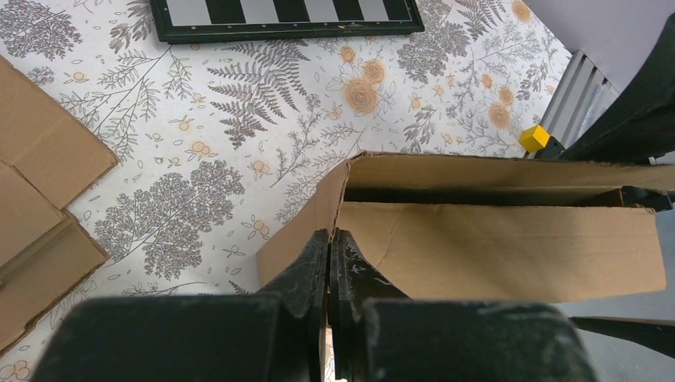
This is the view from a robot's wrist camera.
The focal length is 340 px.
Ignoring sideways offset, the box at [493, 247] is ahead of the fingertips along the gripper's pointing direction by 2.1cm.
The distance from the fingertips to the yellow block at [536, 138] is 43.7cm.
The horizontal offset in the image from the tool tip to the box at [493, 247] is 9.1cm right.
